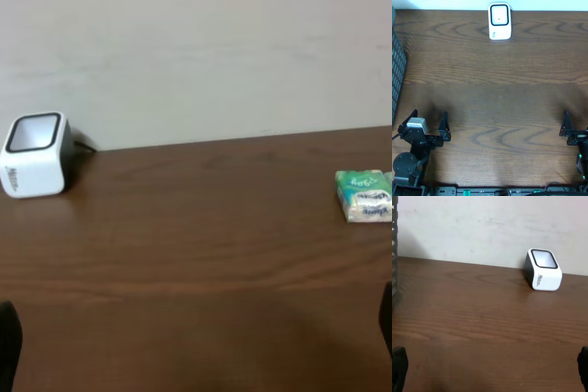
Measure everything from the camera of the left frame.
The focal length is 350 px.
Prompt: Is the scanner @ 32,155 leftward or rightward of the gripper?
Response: Left

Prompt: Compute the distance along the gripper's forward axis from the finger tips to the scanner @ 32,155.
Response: Approx. 14.3 in

